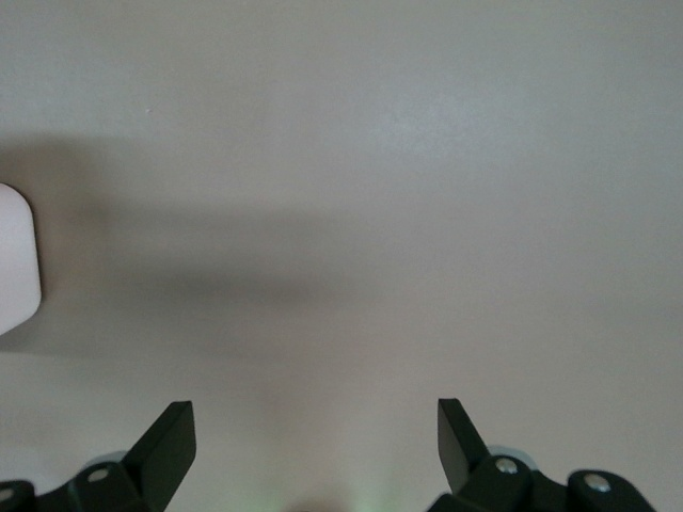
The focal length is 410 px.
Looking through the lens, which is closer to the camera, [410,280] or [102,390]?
[410,280]

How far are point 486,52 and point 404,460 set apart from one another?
22.43 inches

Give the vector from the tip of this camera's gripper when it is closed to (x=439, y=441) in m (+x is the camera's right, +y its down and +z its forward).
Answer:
(0.054, 0.024, 0.024)

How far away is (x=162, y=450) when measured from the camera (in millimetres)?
126

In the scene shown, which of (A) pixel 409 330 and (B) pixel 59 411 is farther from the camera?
(B) pixel 59 411

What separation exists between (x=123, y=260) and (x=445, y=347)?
460mm

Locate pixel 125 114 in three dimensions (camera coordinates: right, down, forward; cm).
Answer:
(-27.7, -18.1, 51.8)

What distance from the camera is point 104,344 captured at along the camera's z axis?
0.592m

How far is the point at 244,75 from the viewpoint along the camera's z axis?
19.77 inches

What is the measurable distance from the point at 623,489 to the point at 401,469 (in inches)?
23.50

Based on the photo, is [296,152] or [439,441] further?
[296,152]

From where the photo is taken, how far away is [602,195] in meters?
0.520

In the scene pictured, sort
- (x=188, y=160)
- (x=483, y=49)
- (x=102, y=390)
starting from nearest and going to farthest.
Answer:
(x=483, y=49) < (x=188, y=160) < (x=102, y=390)

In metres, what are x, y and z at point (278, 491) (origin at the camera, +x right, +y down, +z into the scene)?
(-0.103, 0.364, 0.639)

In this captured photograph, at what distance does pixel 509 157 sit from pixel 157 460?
1.661 feet

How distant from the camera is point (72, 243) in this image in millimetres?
560

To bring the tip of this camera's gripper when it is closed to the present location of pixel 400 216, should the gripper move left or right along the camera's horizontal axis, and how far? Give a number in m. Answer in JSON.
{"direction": "right", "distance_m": 0.084}

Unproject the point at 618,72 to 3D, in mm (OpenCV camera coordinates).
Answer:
(327, -221, 487)

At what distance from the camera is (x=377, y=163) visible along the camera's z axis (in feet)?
1.710

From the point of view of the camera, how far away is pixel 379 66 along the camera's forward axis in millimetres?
495

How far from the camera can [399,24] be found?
48.3 centimetres

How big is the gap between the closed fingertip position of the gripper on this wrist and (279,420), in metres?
0.490

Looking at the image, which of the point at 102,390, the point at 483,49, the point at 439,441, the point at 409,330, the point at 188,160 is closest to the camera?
the point at 439,441

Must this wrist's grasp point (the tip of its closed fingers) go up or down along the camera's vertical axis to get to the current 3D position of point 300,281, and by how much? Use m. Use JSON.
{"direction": "up", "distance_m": 0.028}

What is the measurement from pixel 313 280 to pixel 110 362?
0.326 m

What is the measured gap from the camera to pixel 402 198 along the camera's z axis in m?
0.530

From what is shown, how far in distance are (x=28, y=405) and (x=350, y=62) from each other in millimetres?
682
